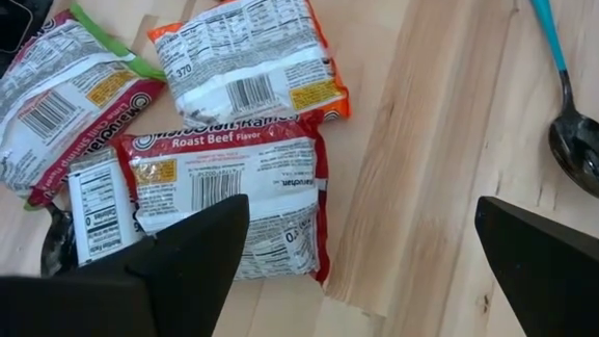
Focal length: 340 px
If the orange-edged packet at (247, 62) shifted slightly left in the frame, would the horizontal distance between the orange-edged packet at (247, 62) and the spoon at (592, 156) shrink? no
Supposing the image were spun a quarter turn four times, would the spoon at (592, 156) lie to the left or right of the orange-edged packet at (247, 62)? right
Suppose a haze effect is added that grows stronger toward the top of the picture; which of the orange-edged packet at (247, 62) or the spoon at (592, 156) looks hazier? the orange-edged packet
